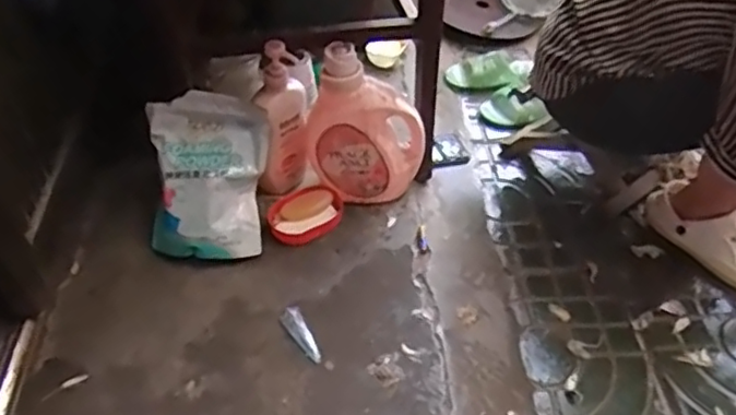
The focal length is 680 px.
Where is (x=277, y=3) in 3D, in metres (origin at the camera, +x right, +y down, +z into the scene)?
(-0.170, -0.384, 1.288)

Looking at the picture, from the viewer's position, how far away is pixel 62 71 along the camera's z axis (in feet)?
3.35

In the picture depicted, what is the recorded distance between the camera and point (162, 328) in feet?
3.14

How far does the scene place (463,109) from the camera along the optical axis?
1.36 metres

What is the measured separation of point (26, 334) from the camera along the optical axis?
0.93m

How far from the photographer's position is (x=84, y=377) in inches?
35.27

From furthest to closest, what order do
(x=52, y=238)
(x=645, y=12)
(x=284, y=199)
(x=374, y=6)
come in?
(x=374, y=6) → (x=284, y=199) → (x=52, y=238) → (x=645, y=12)

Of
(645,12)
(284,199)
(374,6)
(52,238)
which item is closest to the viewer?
(645,12)

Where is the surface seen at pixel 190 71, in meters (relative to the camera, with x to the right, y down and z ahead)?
(-0.295, -0.226, 1.136)

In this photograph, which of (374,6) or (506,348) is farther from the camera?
(374,6)

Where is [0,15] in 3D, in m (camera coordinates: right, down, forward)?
(-0.483, -0.252, 0.898)

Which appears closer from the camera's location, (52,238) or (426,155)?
(52,238)

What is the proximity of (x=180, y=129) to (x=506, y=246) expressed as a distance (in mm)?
543

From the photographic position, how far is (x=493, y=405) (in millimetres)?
885

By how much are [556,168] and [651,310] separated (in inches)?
12.95

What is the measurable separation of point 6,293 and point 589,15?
2.949ft

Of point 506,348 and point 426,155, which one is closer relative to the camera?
point 506,348

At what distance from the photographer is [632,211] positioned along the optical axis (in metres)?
1.17

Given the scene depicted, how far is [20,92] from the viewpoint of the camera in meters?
0.94

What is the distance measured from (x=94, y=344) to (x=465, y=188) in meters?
0.65

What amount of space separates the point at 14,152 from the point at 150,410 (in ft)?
1.28

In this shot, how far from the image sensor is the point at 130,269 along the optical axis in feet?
3.33

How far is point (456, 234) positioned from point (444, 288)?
0.411 feet
